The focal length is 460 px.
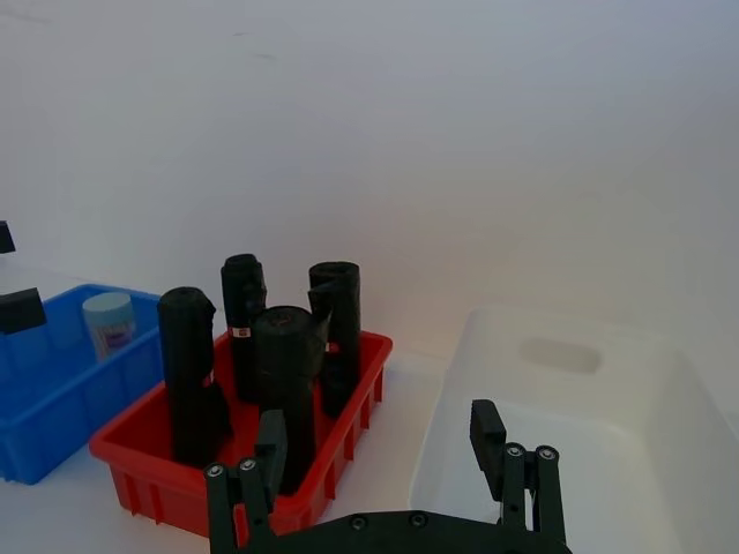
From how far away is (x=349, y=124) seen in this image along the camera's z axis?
0.519 m

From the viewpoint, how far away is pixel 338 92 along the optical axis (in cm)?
51.0

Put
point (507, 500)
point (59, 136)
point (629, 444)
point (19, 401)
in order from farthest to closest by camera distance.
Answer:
point (59, 136) → point (19, 401) → point (629, 444) → point (507, 500)

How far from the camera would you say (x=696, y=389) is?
35.9 centimetres

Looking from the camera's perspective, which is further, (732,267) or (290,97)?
(290,97)

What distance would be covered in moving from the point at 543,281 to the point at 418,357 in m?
0.185

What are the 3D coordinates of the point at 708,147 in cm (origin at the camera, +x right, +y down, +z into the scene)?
(31.3, -12.0, 41.4)

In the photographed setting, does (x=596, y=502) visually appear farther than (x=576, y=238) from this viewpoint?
No

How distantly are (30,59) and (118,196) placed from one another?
0.708 feet

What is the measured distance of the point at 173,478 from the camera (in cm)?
31.2

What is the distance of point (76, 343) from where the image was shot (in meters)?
0.576

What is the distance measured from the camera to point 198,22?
536 mm

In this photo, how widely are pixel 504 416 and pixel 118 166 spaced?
61.6 centimetres

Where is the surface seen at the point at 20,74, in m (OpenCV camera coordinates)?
(-0.499, -0.292, 0.648)

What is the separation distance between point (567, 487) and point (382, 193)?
35.4cm

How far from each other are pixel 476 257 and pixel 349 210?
0.163 metres

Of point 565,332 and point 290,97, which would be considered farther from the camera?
point 290,97

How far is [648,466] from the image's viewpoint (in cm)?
41.0

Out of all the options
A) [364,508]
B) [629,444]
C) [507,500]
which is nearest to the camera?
[507,500]

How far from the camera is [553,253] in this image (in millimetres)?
495

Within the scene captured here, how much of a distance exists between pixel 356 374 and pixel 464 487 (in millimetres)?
142

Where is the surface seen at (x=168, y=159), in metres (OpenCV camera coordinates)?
(-0.273, -0.161, 0.619)

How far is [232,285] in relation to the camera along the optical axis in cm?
43.5
